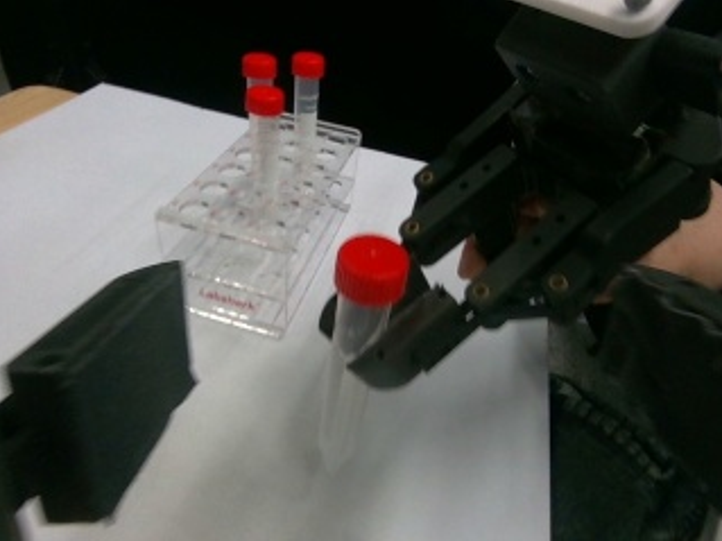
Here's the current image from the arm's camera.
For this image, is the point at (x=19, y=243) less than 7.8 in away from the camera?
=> No.
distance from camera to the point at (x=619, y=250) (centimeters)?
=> 14.5 cm.
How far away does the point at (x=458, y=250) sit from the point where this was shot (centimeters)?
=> Somewhere near 39.7 cm.
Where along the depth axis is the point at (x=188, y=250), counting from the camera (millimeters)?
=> The camera is 357 mm from the point at (x=188, y=250).
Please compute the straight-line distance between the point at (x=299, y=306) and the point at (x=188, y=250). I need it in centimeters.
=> roughly 9.7 cm
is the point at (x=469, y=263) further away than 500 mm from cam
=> No.
